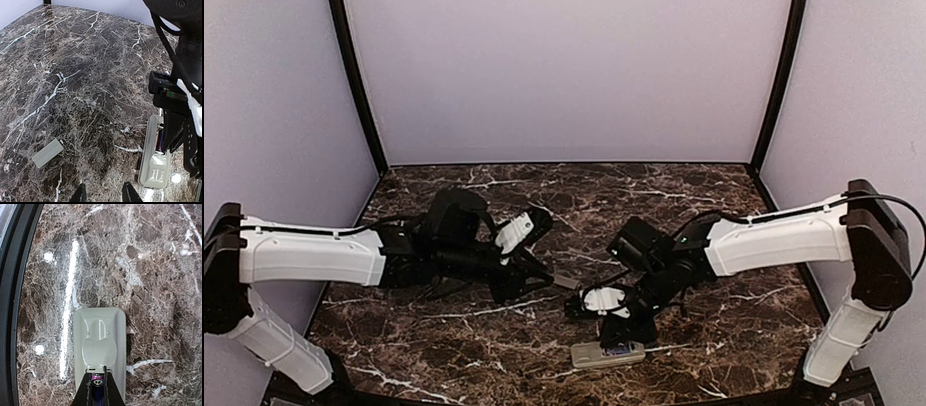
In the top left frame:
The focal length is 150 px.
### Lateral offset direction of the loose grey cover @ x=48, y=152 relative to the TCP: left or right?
left

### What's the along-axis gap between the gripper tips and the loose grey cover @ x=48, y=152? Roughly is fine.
~5 in

